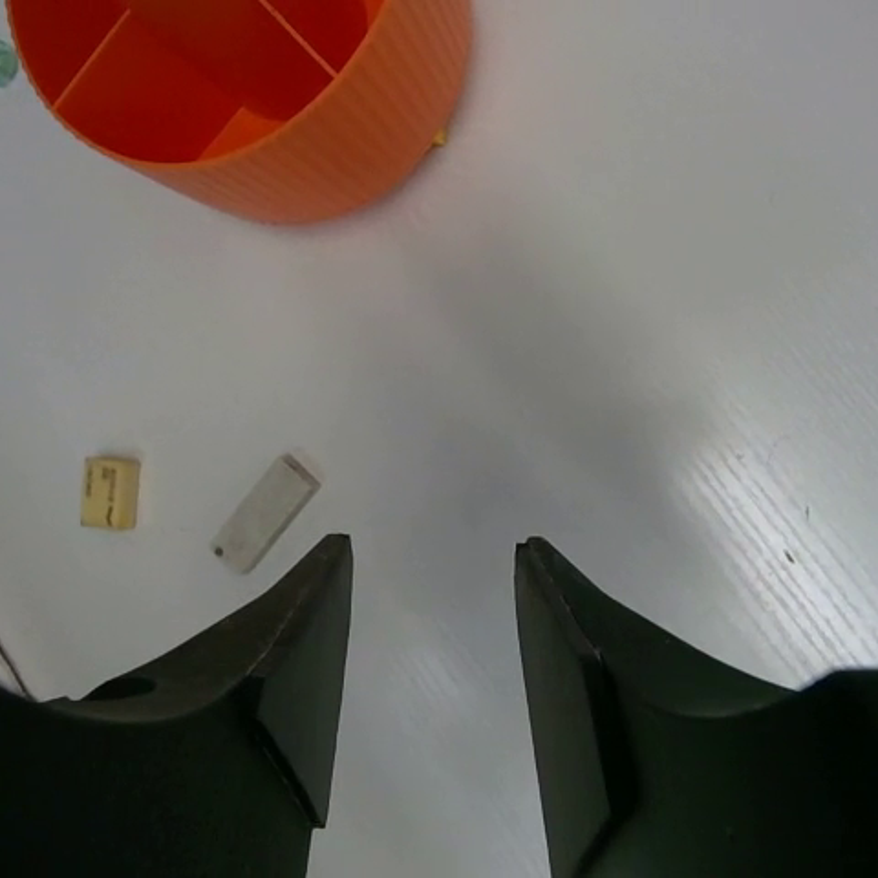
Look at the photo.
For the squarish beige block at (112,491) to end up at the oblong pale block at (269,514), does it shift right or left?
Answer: right
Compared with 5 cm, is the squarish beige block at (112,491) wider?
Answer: no
